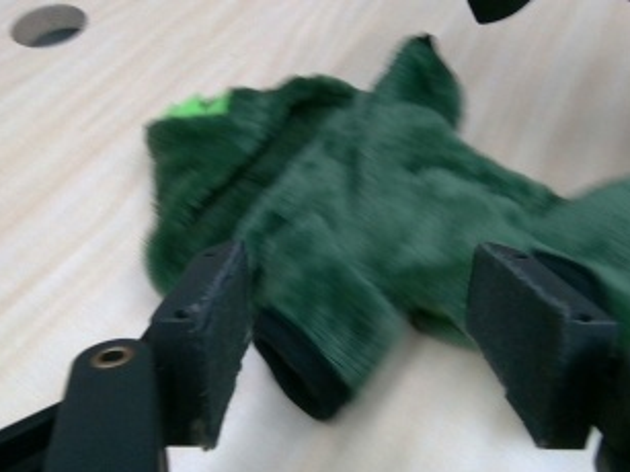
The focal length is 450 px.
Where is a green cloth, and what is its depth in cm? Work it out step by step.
Position in the image: (331, 173)
Edge pixels: (414, 40), (463, 342)
Span in the image = √((463 - 414)² + (342 - 40)²) = 306 px
Physical span ≈ 13.3 cm
Distance from the camera = focal length × physical span / span in the image = 450 × 13.3 / 306 = 19.6 cm
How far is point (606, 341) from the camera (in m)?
0.069
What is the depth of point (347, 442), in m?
0.172
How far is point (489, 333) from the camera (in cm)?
9.3
